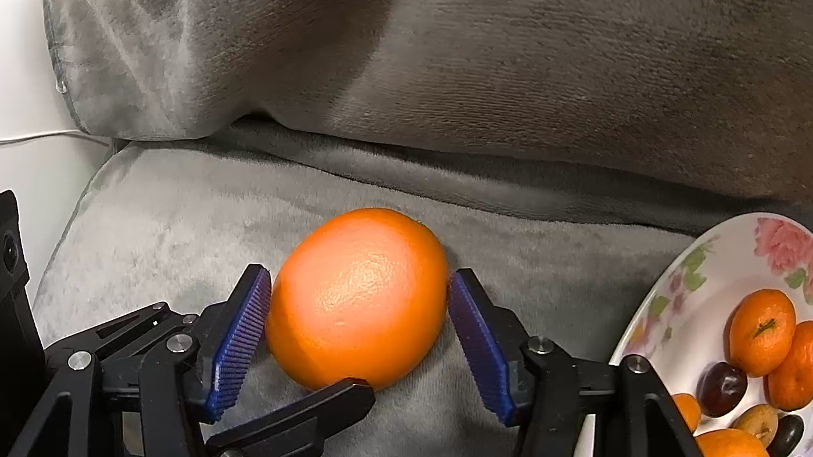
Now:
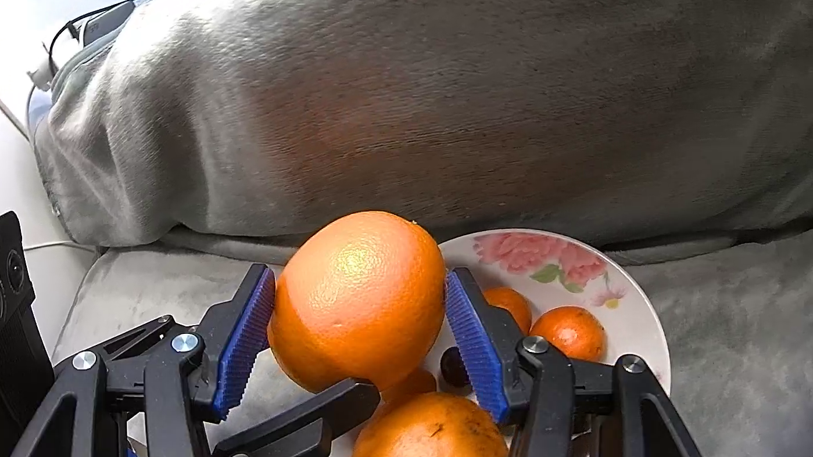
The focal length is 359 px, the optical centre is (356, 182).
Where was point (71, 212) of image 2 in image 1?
[82, 88]
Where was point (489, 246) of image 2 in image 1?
[767, 232]
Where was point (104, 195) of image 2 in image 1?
[138, 56]
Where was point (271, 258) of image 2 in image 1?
[431, 188]
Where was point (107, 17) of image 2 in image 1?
out of view
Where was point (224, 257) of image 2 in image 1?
[332, 173]
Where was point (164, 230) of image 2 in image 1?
[228, 119]
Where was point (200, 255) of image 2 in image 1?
[285, 165]
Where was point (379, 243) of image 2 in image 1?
moved
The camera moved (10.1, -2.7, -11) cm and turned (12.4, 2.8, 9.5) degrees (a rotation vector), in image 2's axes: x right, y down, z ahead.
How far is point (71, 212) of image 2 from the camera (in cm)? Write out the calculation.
Match in image 1: (82, 88)
Lens distortion: too large to triangulate
Depth ≈ 33.9 cm
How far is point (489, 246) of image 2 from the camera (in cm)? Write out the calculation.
Match in image 1: (767, 232)
Lens distortion: too large to triangulate
Depth ≈ 18.6 cm
